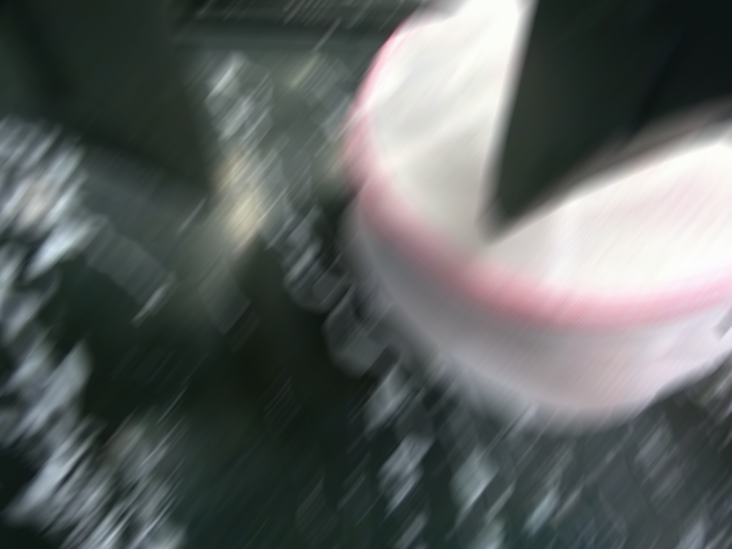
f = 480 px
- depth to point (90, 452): 17.2 centimeters
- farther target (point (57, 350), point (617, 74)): point (57, 350)
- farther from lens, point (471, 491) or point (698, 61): point (471, 491)
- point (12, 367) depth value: 16.9 centimeters
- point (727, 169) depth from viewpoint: 15.2 centimeters
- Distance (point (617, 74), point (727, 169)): 10.3 centimeters
